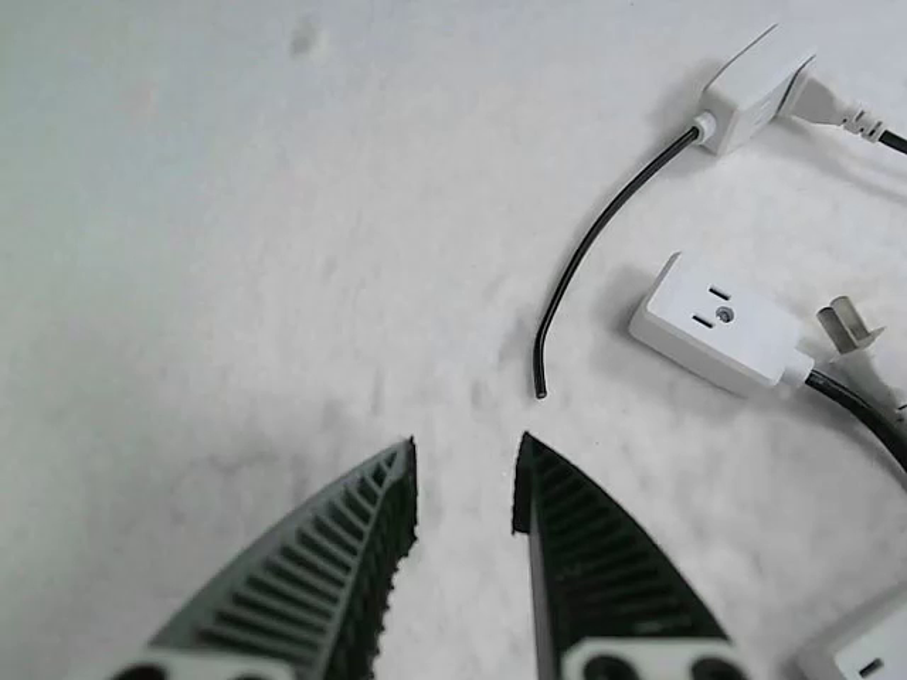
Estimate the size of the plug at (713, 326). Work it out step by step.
Real size: about 5.6 cm
Opposite edges: (651, 290), (805, 379)
Size in pixels = sqrt((805 - 651)^2 + (379 - 290)^2) = 178 px
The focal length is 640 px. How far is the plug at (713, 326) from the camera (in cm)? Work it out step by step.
Distance = focal length * real size / size in pixels = 640 * 5.6 / 178 = 20.1 cm
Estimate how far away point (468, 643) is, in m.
0.192
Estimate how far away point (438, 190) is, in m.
0.266
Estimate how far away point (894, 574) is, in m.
0.191
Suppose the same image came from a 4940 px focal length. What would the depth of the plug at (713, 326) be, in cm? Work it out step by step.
Distance = focal length * real size / size in pixels = 4940 * 5.6 / 178 = 155.4 cm
